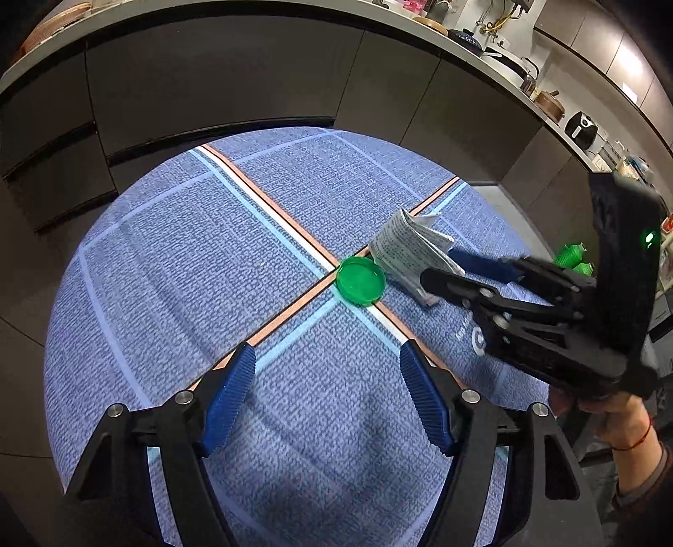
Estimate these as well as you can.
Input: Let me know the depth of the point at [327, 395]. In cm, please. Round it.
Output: Maybe 15 cm.
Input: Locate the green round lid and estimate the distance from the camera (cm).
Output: [361, 280], 20 cm
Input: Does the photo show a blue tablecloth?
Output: Yes.
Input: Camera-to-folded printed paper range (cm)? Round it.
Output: About 18 cm.
